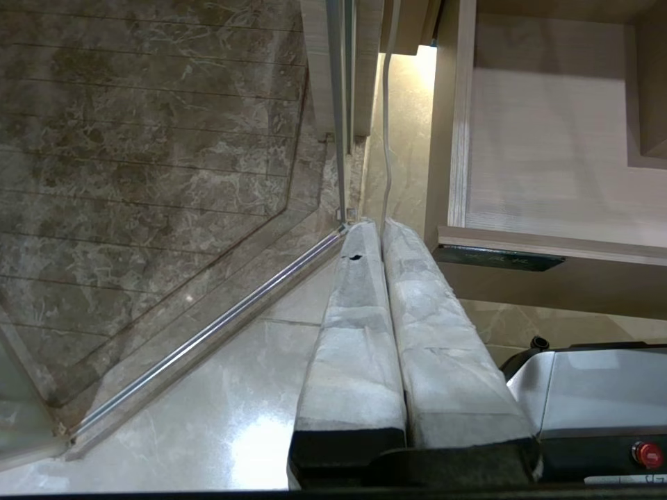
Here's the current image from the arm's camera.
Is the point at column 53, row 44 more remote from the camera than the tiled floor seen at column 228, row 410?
yep
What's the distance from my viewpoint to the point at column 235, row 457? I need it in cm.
61.8 centimetres
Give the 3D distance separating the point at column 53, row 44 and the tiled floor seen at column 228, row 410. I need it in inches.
27.6 inches
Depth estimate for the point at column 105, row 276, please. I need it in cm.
67.6 centimetres
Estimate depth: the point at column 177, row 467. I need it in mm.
614 millimetres
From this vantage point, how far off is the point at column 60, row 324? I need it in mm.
654 millimetres
